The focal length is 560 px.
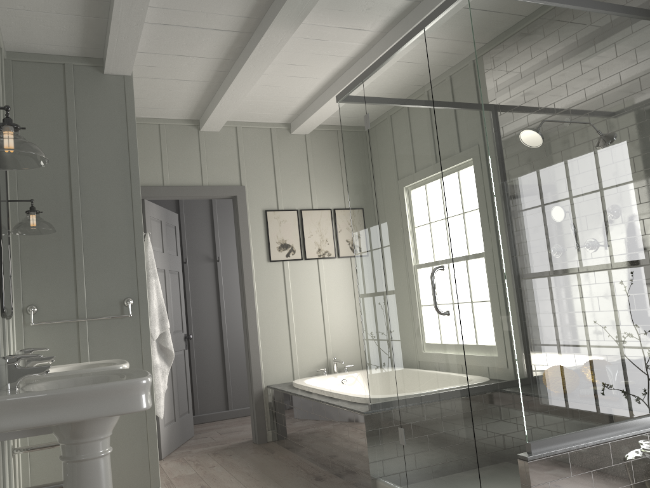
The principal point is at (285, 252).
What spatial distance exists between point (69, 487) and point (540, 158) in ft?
7.30

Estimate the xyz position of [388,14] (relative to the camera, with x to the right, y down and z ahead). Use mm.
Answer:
(617, -1427, 3370)

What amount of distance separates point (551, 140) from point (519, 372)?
99cm

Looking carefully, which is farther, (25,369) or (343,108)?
(343,108)

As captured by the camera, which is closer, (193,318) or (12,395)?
(12,395)

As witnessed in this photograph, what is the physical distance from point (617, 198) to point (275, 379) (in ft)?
10.2

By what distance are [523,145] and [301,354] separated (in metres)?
3.05

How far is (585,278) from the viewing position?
7.73 ft

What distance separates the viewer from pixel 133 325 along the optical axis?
346 centimetres

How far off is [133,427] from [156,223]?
197 centimetres

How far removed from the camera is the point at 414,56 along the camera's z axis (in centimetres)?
269

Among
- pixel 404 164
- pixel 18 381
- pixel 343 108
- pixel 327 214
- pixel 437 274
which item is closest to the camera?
pixel 18 381

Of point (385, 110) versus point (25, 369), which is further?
point (385, 110)

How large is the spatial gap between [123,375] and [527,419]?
5.19ft

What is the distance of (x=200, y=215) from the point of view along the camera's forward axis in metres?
6.11

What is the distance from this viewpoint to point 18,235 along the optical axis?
10.8ft

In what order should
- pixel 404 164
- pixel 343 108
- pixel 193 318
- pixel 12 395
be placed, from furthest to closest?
pixel 193 318
pixel 343 108
pixel 404 164
pixel 12 395

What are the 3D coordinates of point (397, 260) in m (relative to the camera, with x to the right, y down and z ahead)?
(0.58, 0.04, 2.92)

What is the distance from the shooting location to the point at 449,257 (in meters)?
2.52

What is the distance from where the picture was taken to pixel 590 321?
2.33 meters

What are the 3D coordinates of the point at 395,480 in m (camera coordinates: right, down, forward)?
(0.59, 1.23, 3.04)

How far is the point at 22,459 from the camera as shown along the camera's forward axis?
3.14 meters

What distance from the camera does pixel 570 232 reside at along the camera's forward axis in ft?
7.74
